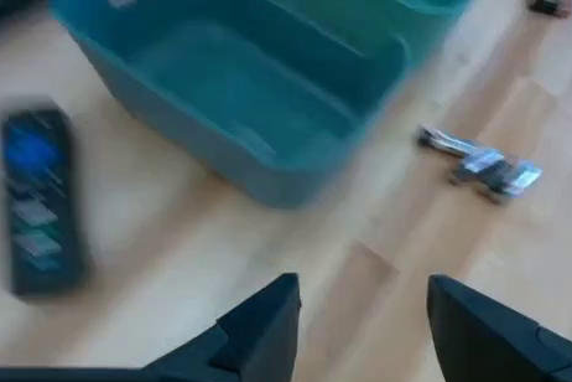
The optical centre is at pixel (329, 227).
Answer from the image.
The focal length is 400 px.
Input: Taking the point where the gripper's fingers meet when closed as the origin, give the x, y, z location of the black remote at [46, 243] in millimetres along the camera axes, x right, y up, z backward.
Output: (-175, 10, -122)
